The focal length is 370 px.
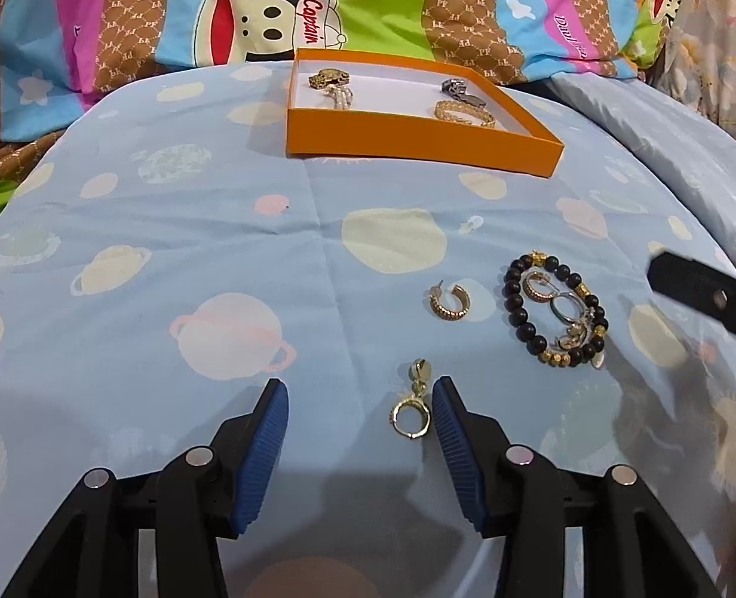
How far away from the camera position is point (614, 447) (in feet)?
0.404

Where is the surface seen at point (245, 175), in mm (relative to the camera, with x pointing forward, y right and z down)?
(206, -75, -75)

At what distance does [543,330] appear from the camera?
160 mm

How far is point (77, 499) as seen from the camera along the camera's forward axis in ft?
0.173

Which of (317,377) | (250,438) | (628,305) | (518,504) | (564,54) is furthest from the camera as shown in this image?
(564,54)

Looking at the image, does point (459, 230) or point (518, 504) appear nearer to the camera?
point (518, 504)

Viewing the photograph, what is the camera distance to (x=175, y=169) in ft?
0.673

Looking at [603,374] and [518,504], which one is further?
[603,374]

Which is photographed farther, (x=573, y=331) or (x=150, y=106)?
(x=150, y=106)

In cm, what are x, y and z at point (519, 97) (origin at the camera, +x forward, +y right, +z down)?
(41.5, 20.8, -27.2)

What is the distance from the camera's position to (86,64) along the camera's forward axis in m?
0.332

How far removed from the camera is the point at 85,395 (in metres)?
0.109

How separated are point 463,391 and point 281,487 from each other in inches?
2.98

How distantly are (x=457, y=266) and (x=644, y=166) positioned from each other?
0.390m

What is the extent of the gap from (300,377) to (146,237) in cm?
11.4

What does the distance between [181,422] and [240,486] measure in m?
0.058

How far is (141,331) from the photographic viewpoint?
0.132 meters

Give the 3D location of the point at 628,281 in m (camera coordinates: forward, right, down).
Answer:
(0.194, 0.169, -0.010)

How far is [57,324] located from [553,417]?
0.222 metres

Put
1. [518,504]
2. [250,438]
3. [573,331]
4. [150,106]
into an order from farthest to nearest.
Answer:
[150,106]
[573,331]
[250,438]
[518,504]

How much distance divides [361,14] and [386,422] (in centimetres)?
54.7

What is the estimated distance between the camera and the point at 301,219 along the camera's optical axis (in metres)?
0.186

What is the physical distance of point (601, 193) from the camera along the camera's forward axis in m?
0.266
